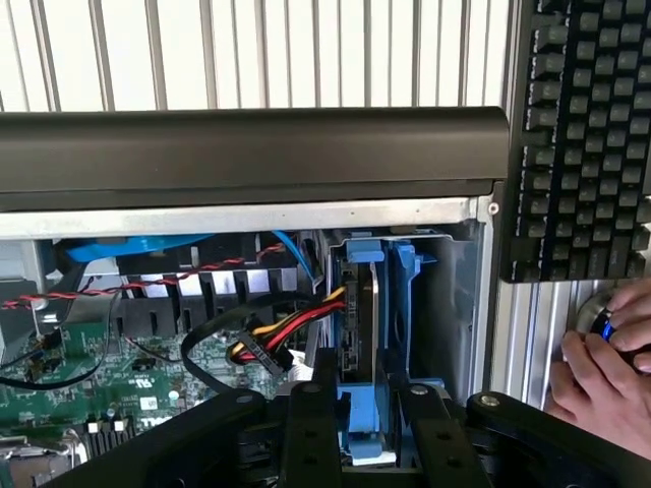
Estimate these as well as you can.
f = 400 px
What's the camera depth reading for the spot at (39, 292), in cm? 16.8 centimeters
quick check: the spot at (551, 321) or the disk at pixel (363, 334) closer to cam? the disk at pixel (363, 334)
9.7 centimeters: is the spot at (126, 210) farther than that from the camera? yes
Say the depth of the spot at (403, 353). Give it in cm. 23.2 centimeters
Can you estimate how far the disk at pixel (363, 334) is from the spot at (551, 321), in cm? 27.4 centimeters
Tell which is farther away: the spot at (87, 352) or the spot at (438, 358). the spot at (87, 352)
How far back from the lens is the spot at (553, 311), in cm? 38.2 centimeters
